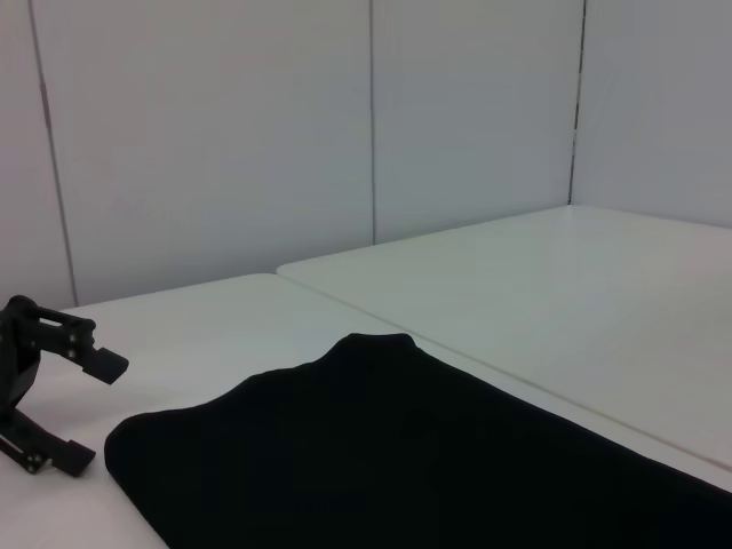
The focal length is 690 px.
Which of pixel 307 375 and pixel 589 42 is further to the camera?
pixel 589 42

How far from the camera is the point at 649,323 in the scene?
2.113ft

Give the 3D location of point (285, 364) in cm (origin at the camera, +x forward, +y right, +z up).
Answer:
(56.8, -7.2, -7.3)

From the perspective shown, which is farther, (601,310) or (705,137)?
(705,137)

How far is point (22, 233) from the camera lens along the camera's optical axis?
0.736 meters

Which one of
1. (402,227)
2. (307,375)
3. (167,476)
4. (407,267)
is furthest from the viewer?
(402,227)

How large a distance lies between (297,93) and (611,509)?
2.112 feet

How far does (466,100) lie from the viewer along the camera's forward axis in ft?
3.301

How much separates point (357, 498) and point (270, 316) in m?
0.325

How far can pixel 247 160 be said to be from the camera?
850 millimetres

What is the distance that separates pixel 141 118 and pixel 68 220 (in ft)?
0.449

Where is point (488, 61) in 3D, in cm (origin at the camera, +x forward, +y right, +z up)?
(101.1, 16.8, 31.2)

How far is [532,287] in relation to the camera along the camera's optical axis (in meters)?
0.753

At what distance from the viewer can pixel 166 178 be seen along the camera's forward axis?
2.635ft

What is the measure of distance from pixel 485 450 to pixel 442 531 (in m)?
0.087

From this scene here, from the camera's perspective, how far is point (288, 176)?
2.904ft

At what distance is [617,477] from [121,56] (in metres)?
0.640

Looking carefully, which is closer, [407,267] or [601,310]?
[601,310]

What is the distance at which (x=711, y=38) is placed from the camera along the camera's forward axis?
37.10 inches

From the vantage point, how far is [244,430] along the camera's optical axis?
459 mm

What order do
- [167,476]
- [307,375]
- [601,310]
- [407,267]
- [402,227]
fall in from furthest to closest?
[402,227], [407,267], [601,310], [307,375], [167,476]

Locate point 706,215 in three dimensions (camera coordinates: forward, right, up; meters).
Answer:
(1.001, 0.476, 0.086)

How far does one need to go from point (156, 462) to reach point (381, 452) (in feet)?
0.449
